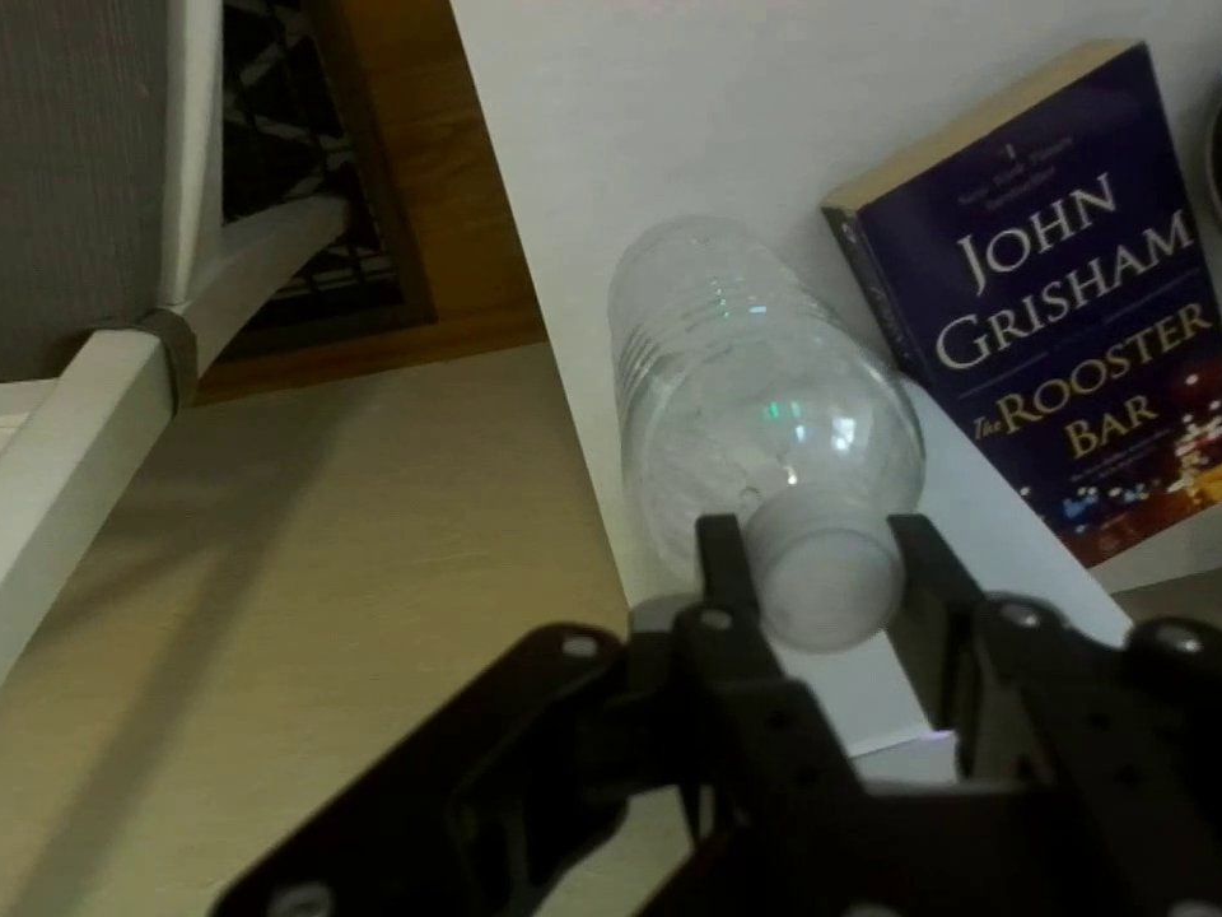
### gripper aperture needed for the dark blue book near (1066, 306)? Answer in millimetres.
105 millimetres.

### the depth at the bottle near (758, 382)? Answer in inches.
7.5 inches.

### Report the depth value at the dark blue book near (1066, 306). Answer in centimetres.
33.4 centimetres.

